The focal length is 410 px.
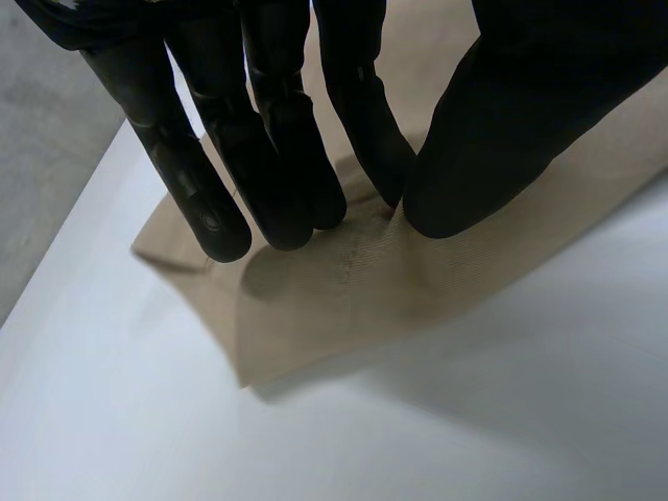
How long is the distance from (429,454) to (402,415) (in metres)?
0.01

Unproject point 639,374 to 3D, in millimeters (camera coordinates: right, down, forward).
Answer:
(83, 33, 111)

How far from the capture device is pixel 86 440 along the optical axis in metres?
0.24

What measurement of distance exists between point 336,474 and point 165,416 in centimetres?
10.4

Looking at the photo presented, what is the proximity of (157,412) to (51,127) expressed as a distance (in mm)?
489

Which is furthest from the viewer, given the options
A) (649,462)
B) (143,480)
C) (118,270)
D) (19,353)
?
(19,353)

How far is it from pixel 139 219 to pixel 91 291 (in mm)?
73

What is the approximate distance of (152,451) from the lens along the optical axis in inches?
7.64

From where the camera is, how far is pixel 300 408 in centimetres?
16.1

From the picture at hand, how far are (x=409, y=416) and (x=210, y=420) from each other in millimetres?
95

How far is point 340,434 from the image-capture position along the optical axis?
0.15 m

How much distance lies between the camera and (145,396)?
0.22 m

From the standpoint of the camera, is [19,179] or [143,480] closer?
[143,480]

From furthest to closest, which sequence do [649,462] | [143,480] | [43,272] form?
[43,272], [143,480], [649,462]

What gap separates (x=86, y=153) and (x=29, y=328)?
0.26 metres

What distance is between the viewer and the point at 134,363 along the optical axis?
242 millimetres

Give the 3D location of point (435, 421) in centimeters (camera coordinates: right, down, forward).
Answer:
(3.3, 5.4, 13.3)

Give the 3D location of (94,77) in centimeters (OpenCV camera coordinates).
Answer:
(-33.1, -24.3, 55.9)

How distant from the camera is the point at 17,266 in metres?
0.51

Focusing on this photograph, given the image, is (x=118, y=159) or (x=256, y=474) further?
(x=118, y=159)

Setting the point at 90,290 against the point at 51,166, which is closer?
the point at 90,290

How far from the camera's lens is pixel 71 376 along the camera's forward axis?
0.952 ft

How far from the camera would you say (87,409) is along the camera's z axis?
0.25m
